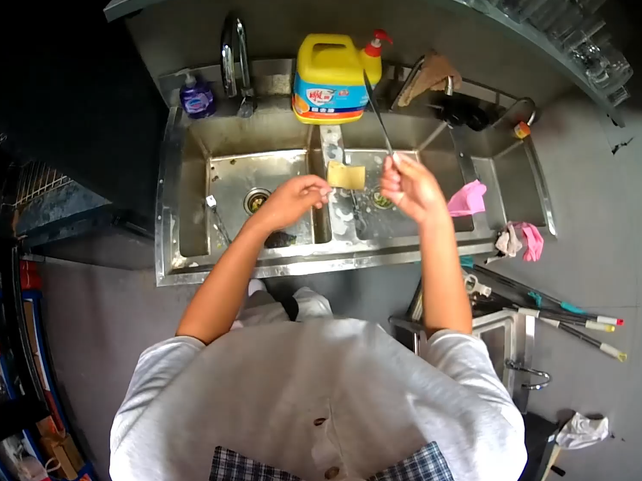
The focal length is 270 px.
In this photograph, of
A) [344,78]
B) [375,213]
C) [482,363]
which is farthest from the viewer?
[375,213]

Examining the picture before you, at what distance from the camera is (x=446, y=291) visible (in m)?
0.38

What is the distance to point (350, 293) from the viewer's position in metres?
1.48

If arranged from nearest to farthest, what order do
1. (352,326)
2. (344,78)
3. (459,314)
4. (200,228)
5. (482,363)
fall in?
(482,363) < (459,314) < (352,326) < (344,78) < (200,228)

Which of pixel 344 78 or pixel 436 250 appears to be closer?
pixel 436 250

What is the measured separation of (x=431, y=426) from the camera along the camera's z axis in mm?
193

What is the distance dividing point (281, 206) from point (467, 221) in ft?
2.12

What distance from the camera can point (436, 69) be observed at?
485 millimetres

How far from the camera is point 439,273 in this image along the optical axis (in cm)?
38.6

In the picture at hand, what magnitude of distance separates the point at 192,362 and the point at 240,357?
63 millimetres

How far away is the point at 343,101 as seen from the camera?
24.12 inches

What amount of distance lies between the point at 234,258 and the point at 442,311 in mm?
335

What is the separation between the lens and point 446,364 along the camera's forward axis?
296mm

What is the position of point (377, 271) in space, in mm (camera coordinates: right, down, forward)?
(304, 167, 1401)

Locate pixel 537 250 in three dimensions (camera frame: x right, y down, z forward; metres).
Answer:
(0.852, 0.028, 0.785)

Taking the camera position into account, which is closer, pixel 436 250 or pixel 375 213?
pixel 436 250

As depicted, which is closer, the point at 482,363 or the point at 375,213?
the point at 482,363

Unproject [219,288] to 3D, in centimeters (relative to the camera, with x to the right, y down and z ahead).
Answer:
(-15.0, 6.9, 36.5)

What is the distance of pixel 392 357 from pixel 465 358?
0.11 m

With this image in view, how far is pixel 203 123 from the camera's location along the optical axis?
2.366 ft

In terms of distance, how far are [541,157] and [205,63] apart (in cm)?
132.3

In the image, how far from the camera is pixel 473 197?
2.514 ft

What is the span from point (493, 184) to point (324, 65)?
105.9cm
